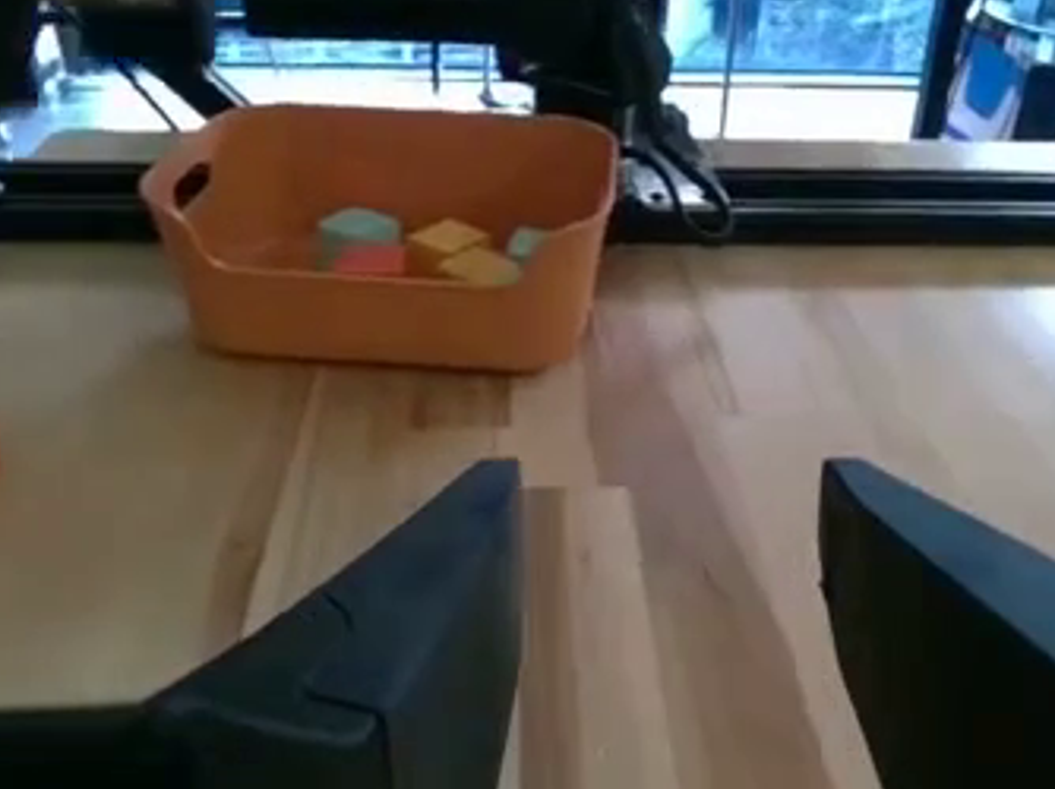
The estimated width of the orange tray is 18.9 centimetres.
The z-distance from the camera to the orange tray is 43.9 centimetres.
